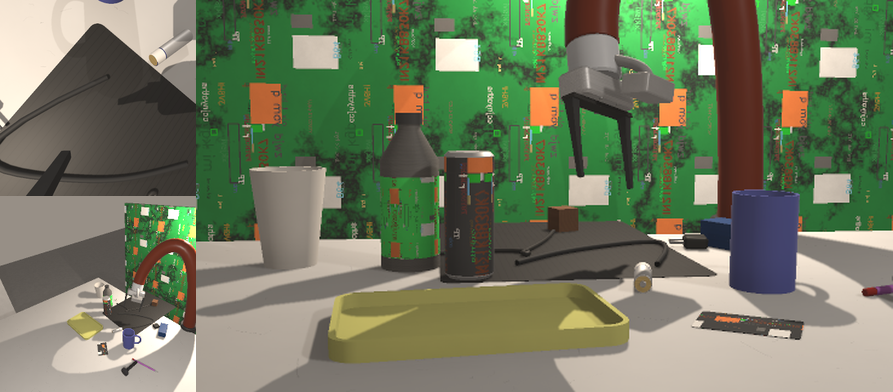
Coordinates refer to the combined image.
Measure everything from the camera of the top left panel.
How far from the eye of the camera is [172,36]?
19.8 cm

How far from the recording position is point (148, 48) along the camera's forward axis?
0.645 feet

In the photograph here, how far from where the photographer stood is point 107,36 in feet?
0.639

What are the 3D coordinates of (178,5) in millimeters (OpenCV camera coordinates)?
(119, -136, 200)

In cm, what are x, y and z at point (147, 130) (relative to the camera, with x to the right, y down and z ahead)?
(6.9, 4.5, 19.2)

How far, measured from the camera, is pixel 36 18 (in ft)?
0.636

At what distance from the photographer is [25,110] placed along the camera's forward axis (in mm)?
189

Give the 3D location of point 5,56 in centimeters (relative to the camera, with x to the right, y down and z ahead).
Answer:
(-10.2, -4.7, 19.1)

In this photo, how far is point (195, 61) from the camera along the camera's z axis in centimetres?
19.8

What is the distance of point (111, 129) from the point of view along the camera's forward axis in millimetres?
191

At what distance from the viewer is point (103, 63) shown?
0.634ft

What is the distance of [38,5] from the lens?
19.4 cm
